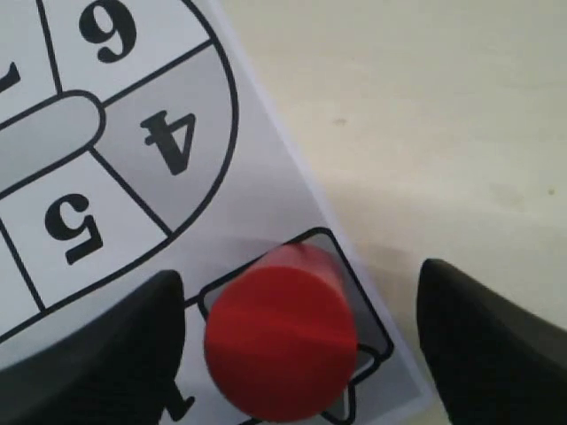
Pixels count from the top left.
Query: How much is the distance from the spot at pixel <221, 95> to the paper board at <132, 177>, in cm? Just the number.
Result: 4.3
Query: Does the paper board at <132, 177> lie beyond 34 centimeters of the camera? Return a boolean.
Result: False
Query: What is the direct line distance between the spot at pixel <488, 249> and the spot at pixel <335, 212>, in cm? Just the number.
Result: 5.1
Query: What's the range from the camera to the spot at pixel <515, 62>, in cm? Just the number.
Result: 14.6
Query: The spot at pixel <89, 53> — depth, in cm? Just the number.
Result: 16.0
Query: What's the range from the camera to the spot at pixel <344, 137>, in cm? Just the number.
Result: 15.1
